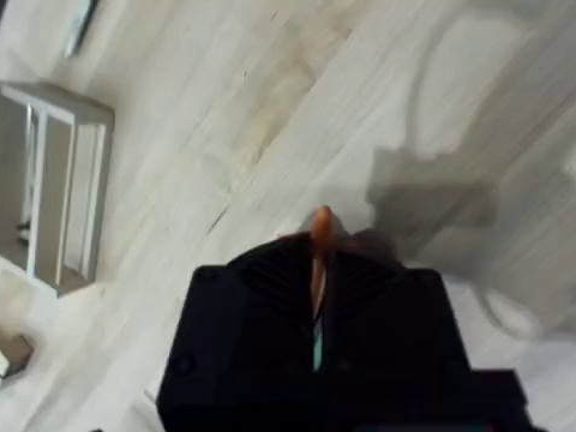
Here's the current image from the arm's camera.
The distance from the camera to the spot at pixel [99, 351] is 49.3 cm.
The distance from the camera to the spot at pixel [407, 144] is 29.5 cm.
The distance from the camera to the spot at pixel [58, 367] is 53.4 cm.
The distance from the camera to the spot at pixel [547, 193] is 26.1 cm.
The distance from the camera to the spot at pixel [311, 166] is 33.2 cm.
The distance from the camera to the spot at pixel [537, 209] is 26.6 cm.
